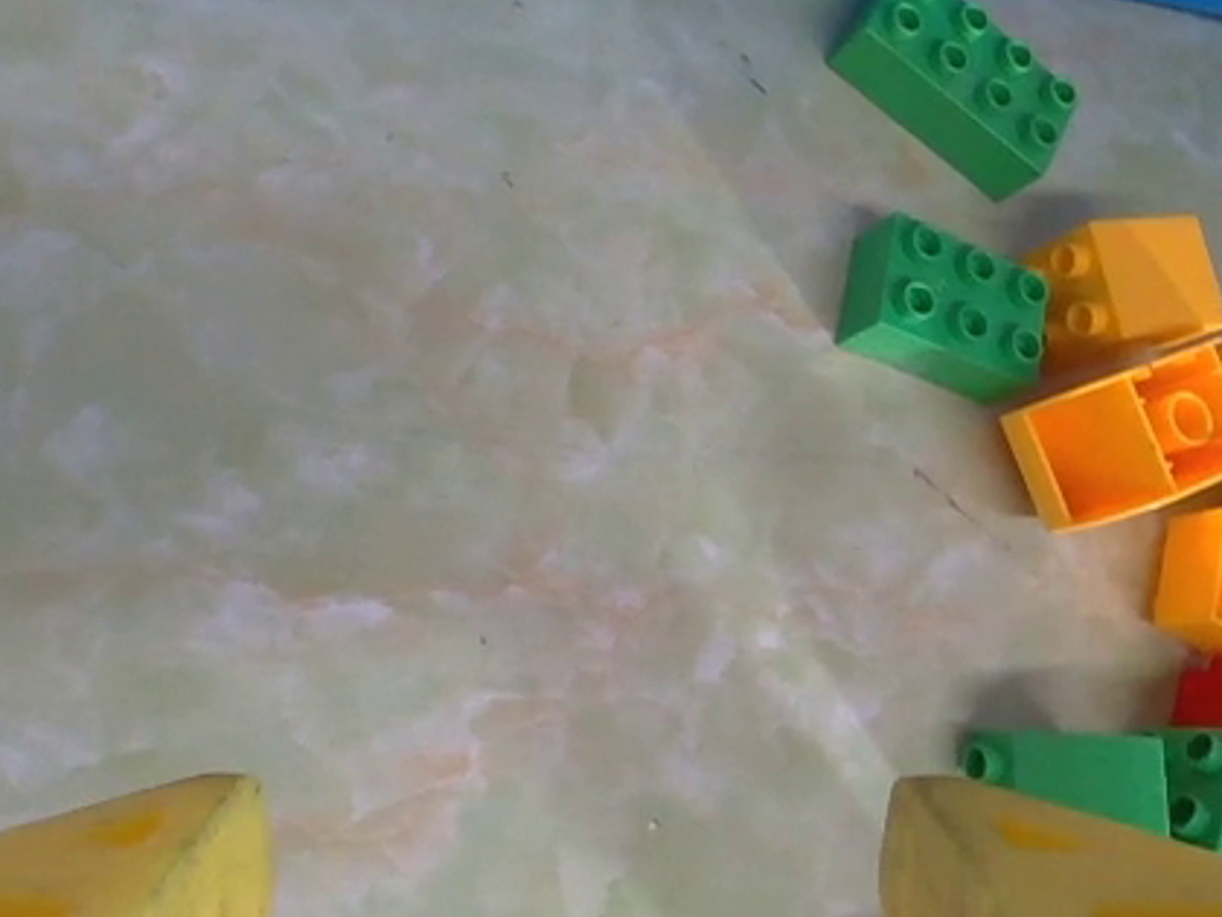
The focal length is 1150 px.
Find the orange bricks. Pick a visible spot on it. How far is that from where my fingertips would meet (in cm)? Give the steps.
Where the fingertips would meet: pixel (574, 761), depth ~ 9.5 cm
Orange bricks: pixel (1205, 470), depth ~ 27.3 cm
Forward = object depth - fingertip depth = 27.3 - 9.5 = 17.8 cm
Right of the fingertips ~ 15.4 cm
Down from the fingertips ~ -1.4 cm
Distance = sqrt(forward**2 + right**2 + down**2) = sqrt(17.8**2 + 15.4**2 + (-1.4)**2) = 23.6 cm
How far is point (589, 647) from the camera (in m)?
0.250
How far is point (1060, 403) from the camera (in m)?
0.274
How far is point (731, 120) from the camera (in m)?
0.298
